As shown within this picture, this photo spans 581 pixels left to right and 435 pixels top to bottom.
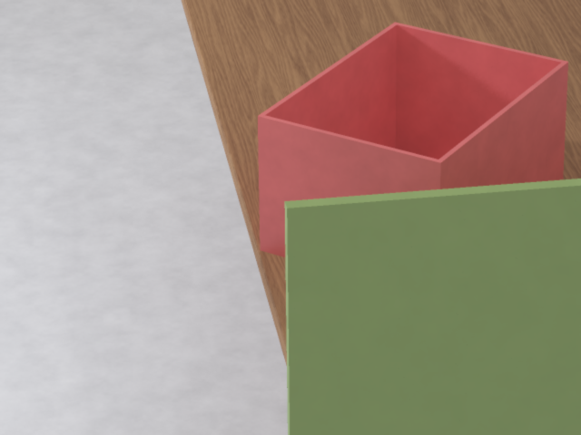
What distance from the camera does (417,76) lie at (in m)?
3.878

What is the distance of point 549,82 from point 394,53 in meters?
0.298

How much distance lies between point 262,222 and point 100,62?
8.019 ft

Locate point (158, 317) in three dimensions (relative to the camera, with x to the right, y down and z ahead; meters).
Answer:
(-0.262, 0.199, 4.910)

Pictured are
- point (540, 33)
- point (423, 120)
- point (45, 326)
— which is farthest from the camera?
point (45, 326)

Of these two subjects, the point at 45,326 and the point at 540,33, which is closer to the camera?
the point at 540,33

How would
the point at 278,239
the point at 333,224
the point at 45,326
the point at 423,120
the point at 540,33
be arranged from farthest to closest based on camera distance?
the point at 45,326 > the point at 540,33 > the point at 423,120 > the point at 278,239 > the point at 333,224

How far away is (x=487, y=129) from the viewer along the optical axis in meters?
3.535

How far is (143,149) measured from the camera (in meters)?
5.585

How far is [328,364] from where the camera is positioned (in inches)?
130.99

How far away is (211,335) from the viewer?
4.844 meters

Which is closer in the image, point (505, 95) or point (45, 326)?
point (505, 95)

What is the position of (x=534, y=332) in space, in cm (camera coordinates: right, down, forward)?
(33.0, 15.5, 335.2)

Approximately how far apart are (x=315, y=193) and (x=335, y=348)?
329 mm

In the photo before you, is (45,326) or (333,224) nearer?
(333,224)

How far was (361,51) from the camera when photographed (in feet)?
12.401

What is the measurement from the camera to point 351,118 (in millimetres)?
3804

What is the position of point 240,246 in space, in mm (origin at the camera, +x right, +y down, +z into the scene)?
(-105, 60, 5173)

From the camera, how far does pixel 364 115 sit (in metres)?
3.839

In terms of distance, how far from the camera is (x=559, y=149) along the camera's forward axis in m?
3.780

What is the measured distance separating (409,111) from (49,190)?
5.449 feet

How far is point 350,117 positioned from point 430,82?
15.5 centimetres

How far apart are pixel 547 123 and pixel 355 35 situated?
0.736 metres
